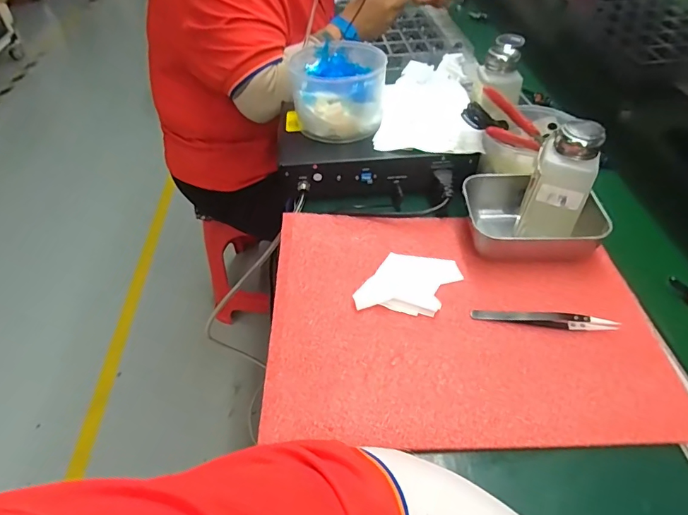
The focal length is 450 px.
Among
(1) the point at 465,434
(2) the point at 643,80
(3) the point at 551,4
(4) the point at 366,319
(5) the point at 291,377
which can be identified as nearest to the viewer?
(1) the point at 465,434

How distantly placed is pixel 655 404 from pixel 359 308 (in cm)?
25.6

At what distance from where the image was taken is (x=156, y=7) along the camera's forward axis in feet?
2.48

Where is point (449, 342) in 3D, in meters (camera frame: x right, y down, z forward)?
(0.096, 0.077, 0.404)

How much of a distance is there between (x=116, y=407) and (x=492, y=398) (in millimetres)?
1091

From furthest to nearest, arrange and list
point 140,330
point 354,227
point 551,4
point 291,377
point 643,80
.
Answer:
1. point 140,330
2. point 551,4
3. point 643,80
4. point 354,227
5. point 291,377

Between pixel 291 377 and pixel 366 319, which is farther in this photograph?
pixel 366 319

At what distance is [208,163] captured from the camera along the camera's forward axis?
86.3 centimetres

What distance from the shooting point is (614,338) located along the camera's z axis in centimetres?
39.9

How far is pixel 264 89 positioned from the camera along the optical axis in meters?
0.68

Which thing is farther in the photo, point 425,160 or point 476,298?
point 425,160

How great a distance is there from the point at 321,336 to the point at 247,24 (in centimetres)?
50.1

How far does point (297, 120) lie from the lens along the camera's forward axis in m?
0.57

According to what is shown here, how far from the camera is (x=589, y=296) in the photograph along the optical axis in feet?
1.43

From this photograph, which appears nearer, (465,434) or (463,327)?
(465,434)

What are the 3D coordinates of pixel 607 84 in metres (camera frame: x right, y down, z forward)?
(0.481, -0.316, 0.812)

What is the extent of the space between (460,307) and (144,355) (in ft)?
3.46

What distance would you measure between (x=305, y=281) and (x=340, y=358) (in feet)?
0.31

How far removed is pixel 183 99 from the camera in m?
0.80

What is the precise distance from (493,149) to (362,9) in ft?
1.24

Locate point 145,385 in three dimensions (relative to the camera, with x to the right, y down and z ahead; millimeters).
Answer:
(-533, 345, 1198)

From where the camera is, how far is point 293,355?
397mm

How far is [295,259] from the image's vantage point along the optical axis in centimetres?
47.1
